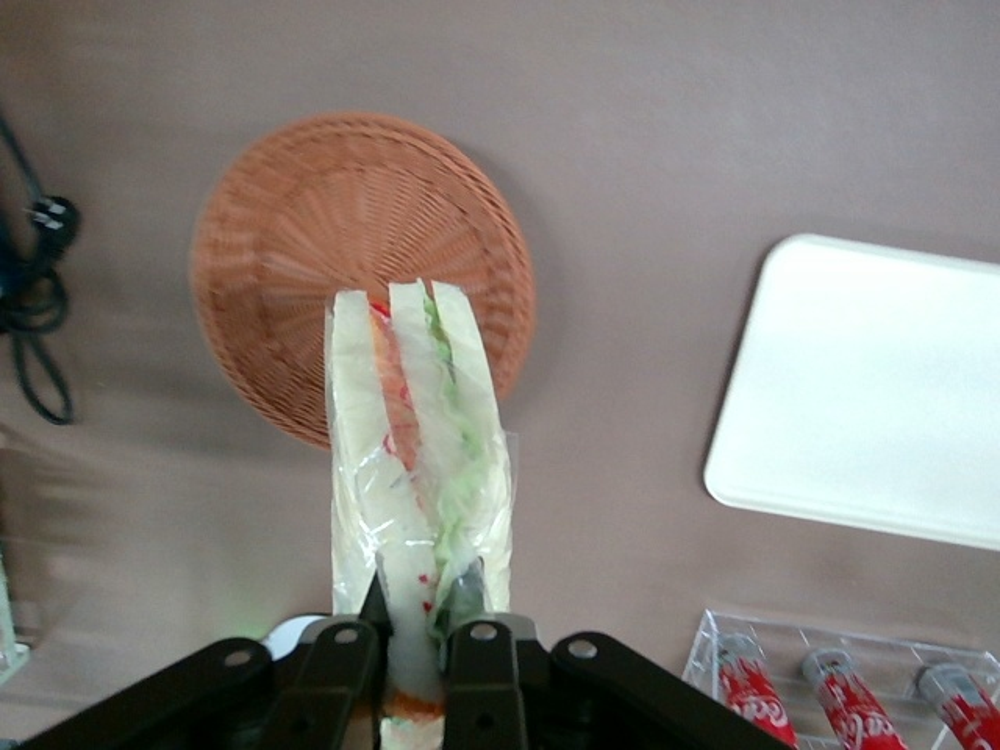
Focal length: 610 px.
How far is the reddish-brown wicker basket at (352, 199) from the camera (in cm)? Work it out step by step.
Real size ≈ 28.5 cm
Edges: (201, 315), (516, 225)
Apparent size = √((516 - 201)² + (315 - 225)²) = 328 px
Distance from the camera = focal length · real size / apparent size = 610 · 28.5 / 328 = 53.0 cm
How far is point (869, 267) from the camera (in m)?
0.53
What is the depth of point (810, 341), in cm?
55.0
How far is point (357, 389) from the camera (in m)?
0.16
